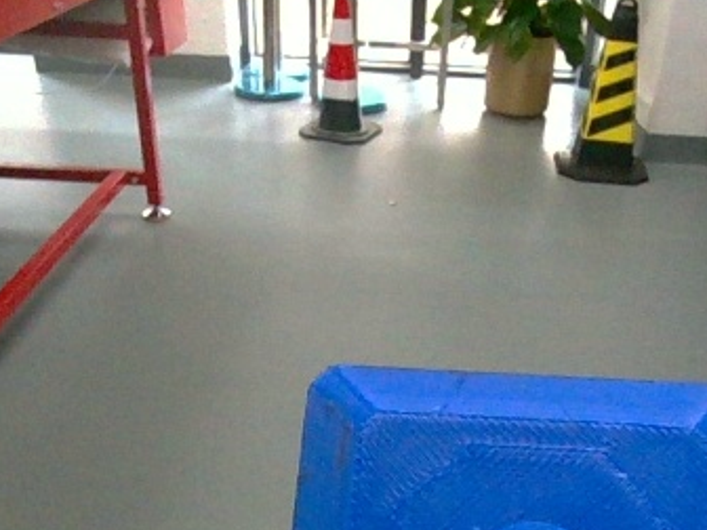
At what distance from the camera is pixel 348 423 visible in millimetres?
75

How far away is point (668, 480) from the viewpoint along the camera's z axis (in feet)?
0.22

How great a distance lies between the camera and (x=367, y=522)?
6.9cm

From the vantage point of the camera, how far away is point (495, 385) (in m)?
0.07

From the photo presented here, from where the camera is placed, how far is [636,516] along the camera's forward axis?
0.07 meters

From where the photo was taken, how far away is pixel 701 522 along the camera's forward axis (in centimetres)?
6.7

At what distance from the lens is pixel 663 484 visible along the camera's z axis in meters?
0.07

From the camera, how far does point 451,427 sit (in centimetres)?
7.2
